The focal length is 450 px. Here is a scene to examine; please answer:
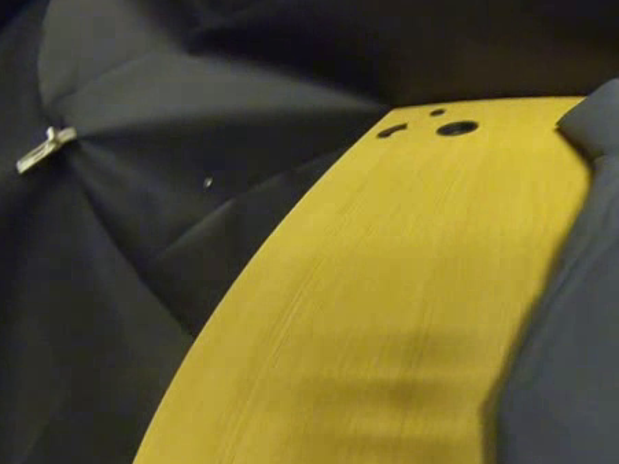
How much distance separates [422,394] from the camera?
0.692 feet

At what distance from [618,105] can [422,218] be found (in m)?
0.256

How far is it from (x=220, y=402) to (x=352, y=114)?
52.2cm

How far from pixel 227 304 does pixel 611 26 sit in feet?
1.782

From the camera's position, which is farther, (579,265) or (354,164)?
(354,164)

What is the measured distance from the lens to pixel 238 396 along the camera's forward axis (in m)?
0.272

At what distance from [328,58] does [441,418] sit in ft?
1.847

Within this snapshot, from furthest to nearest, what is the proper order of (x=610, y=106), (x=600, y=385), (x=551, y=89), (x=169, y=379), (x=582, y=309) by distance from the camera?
(x=169, y=379), (x=551, y=89), (x=610, y=106), (x=582, y=309), (x=600, y=385)

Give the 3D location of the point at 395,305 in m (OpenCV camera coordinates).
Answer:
(0.057, 0.055, 0.281)

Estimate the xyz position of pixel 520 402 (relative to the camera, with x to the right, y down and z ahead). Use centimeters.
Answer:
(9.7, 9.2, 17.5)

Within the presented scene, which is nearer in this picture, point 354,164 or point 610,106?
point 610,106

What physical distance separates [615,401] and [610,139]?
31.1 centimetres

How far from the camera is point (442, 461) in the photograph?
0.171 metres

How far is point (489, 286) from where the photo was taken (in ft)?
0.855

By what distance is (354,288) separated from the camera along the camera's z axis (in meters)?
0.314

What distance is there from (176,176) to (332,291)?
44.5 cm

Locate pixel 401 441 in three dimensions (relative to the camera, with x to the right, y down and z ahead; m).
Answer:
(0.039, 0.116, 0.192)

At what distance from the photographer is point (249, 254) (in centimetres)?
71.2

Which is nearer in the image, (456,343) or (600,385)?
(600,385)

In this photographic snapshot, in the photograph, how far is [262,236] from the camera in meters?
0.710

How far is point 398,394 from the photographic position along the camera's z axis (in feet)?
0.716

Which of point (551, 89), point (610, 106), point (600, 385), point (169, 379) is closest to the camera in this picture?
point (600, 385)

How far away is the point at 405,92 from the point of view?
61.8cm
